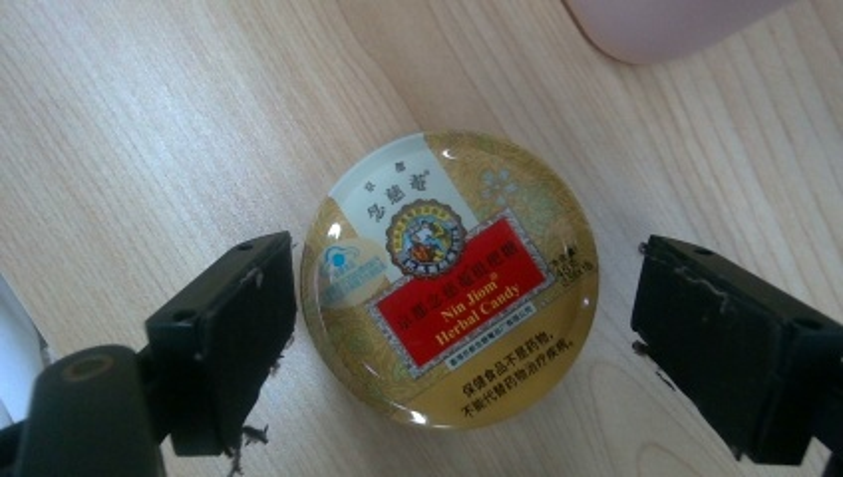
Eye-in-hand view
1. Does the round candy tin fit in 3 cm of space side to side? Reply YES or NO.
NO
2. Say the depth of the round candy tin. Answer in cm.
Its depth is about 10.0 cm.
